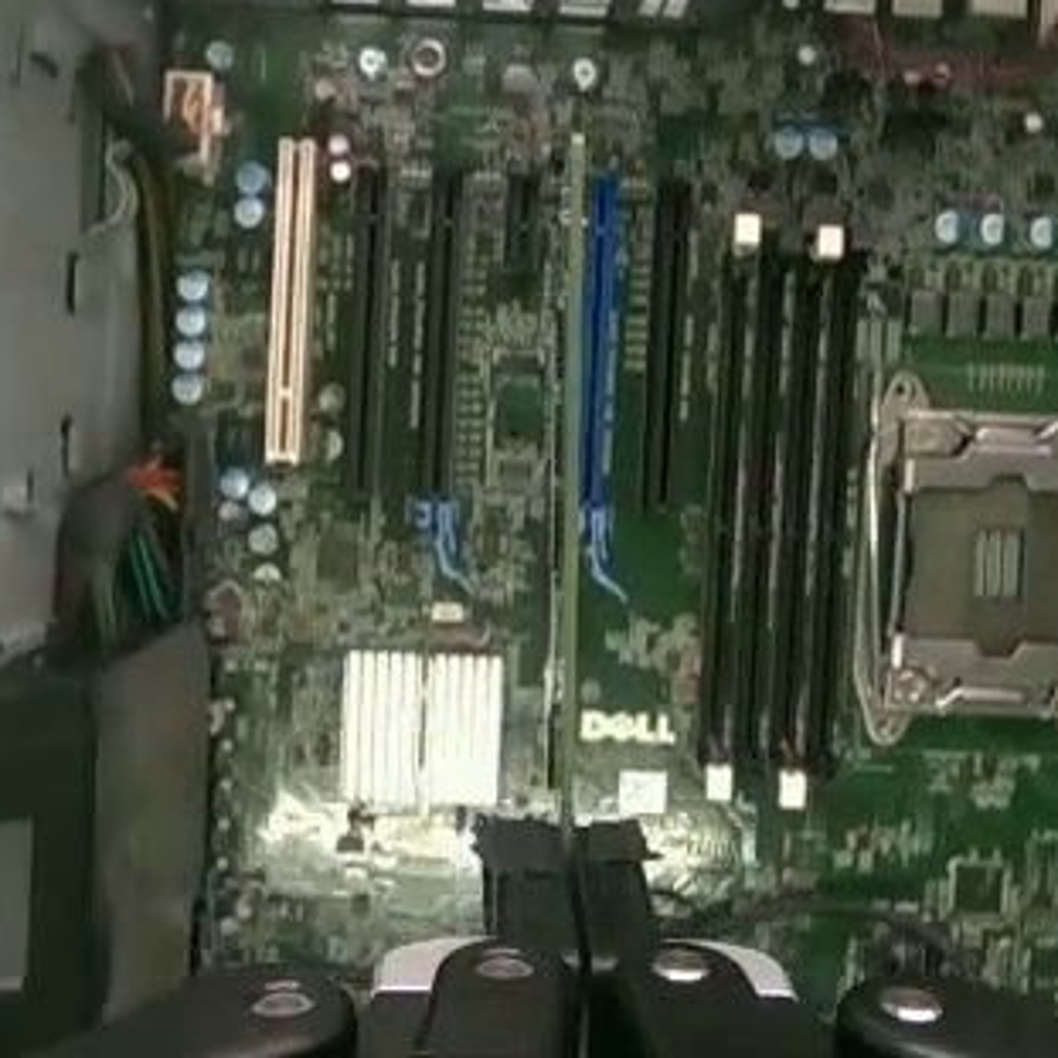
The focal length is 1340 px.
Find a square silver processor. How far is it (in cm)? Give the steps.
Location: (998, 586)
Opposite edges: (995, 716), (1014, 418)
Size in the image = √((1014 − 995)² + (716 − 418)²) = 299 px
Physical size ≈ 8.3 cm
Depth = focal length × physical size / size in the image = 1340 × 8.3 / 299 = 37.2 cm
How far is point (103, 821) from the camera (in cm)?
26.3
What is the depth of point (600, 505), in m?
0.362
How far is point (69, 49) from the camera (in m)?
0.297
